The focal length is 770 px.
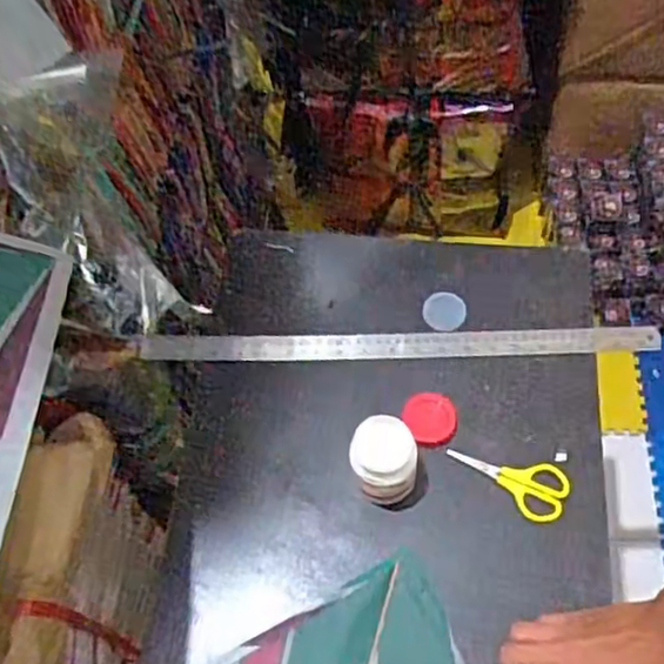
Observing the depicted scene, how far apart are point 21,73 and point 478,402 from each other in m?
0.474

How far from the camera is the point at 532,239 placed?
67.31 inches

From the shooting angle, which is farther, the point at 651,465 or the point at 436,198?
the point at 436,198

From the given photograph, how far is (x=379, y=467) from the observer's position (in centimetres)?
64.1

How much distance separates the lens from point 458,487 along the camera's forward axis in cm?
69.8

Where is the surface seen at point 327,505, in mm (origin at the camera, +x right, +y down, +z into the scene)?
(-4, 159, 700)

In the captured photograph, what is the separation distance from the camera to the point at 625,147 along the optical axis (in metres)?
1.547

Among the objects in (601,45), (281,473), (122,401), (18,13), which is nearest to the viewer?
(18,13)

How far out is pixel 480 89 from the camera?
1387 millimetres

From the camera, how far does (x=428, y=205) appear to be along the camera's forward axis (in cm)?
162.6

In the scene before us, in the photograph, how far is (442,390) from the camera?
74.8 centimetres

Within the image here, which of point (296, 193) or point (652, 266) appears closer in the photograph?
point (652, 266)

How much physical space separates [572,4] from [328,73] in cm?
43.0

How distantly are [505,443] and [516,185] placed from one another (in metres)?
1.008

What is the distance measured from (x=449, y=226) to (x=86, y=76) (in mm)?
1216

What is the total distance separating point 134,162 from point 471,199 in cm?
89.1

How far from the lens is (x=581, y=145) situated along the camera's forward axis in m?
1.545

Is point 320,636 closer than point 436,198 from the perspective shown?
Yes

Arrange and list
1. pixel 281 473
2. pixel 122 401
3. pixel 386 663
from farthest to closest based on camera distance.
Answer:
pixel 122 401 > pixel 281 473 > pixel 386 663

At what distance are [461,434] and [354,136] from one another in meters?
0.896

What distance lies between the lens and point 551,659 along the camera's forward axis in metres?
0.567

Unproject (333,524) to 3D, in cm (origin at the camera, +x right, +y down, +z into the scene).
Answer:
(0.2, 17.4, 69.1)

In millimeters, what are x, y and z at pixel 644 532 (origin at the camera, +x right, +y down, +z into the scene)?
(578, 372, 1372)
